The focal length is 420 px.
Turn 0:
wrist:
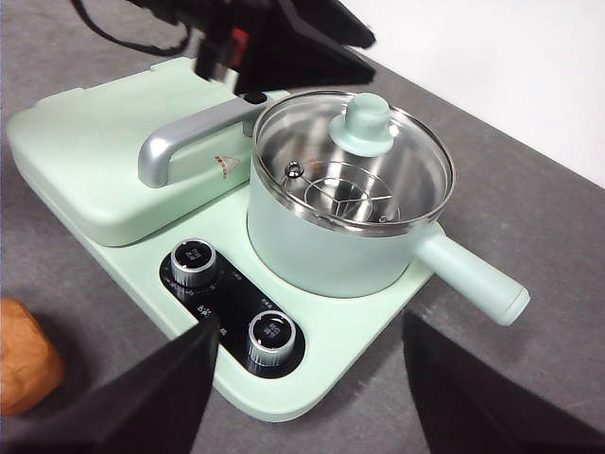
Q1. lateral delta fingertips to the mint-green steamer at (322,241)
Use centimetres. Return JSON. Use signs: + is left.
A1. {"left_cm": -0.8}

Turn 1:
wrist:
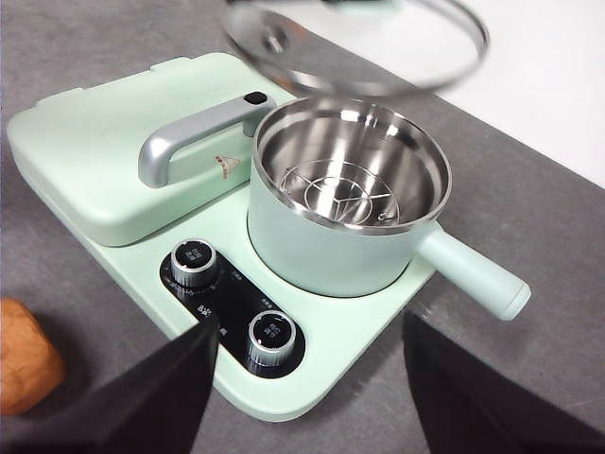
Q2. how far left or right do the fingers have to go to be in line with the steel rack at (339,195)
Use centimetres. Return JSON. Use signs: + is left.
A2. {"left_cm": -2.7}

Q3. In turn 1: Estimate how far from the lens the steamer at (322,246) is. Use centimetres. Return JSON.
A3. {"result_cm": 29.8}

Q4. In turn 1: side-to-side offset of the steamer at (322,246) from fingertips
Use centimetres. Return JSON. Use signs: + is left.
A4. {"left_cm": -0.8}

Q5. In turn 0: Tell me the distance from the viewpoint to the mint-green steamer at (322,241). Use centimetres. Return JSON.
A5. {"result_cm": 29.5}

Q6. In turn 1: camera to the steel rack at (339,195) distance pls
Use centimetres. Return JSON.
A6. {"result_cm": 38.7}

